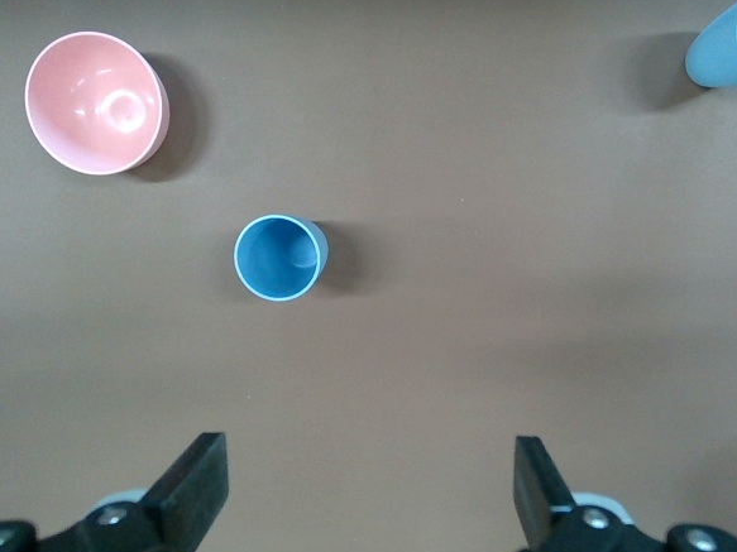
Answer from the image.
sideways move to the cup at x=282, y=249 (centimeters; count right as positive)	-12.3
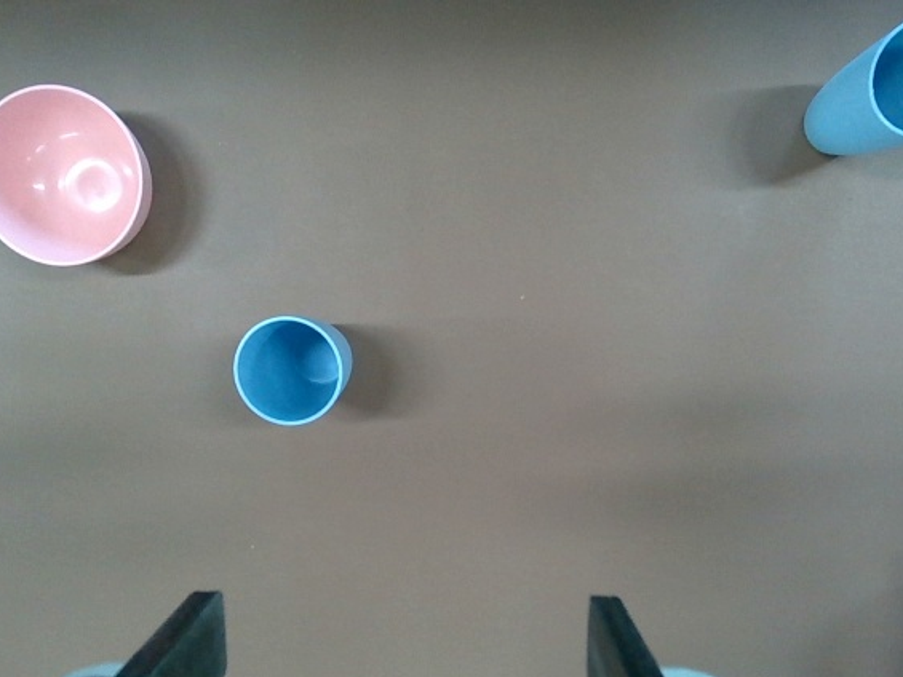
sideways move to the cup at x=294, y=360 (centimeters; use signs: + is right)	-12.3
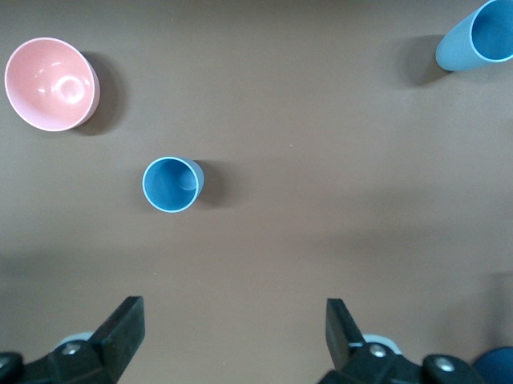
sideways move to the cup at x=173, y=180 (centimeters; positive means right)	-12.9
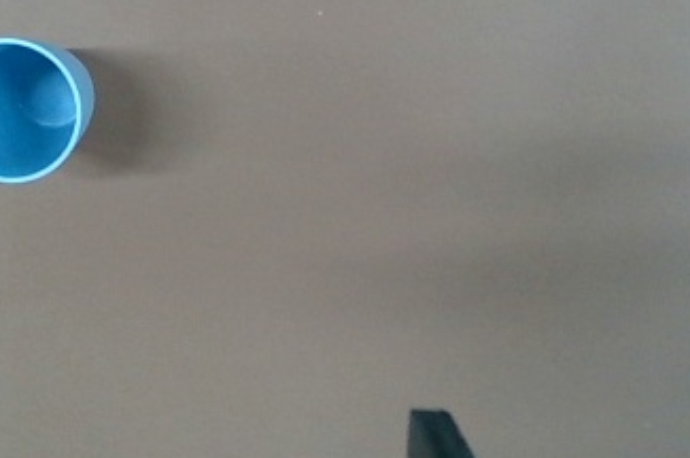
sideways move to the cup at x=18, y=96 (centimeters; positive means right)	-12.3
